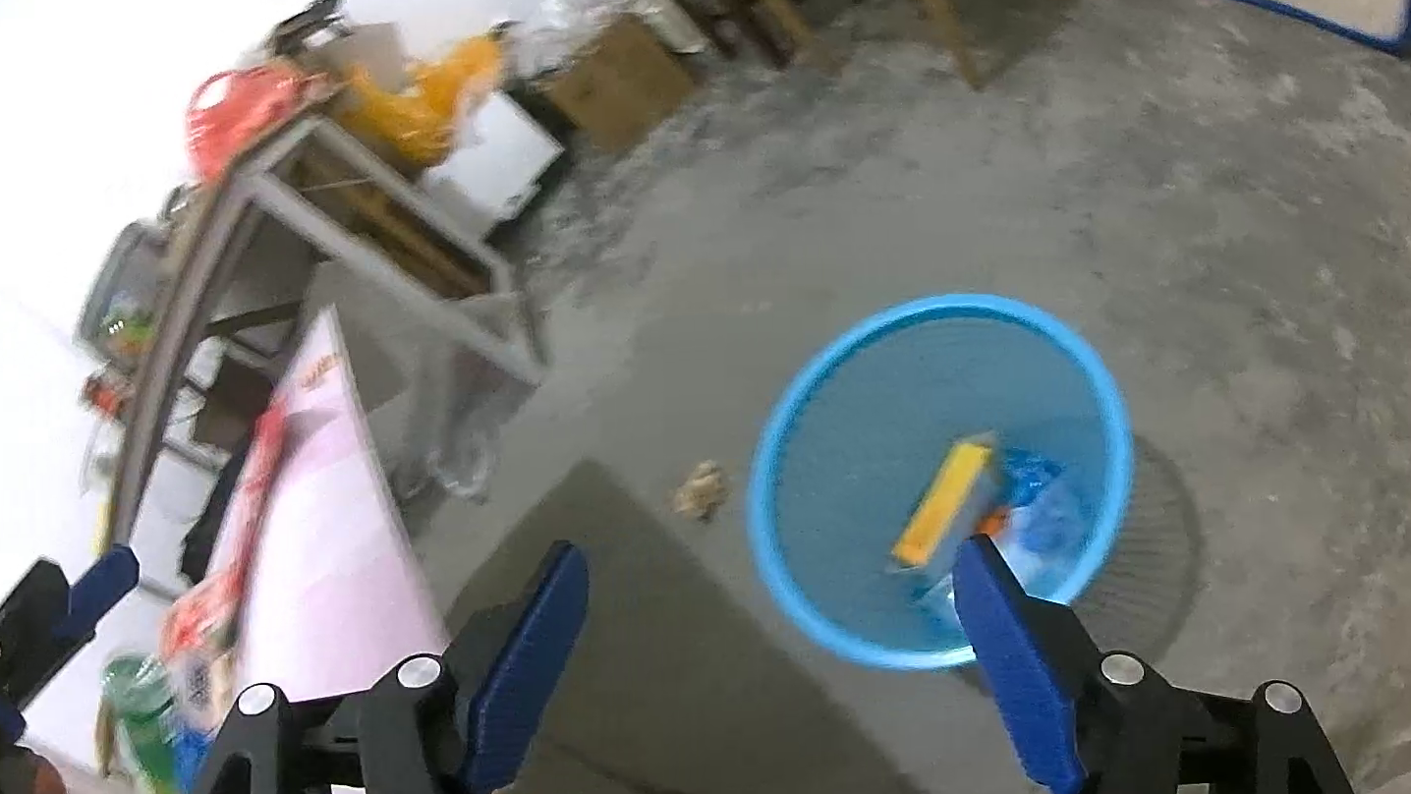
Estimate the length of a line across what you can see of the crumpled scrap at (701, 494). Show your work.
Real size ≈ 7.9 cm
Edges: (684, 517), (721, 468)
Size in pixels = √((721 - 684)² + (517 - 468)²) = 61 px
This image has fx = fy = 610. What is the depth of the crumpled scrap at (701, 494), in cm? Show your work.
Depth = focal length × real size / size in pixels = 610 × 7.9 / 61 = 79.0 cm
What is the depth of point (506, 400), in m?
1.168
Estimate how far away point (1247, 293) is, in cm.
50.9
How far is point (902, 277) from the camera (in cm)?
77.7
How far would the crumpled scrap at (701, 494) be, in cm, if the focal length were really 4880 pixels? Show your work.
Depth = focal length × real size / size in pixels = 4880 × 7.9 / 61 = 632.0 cm
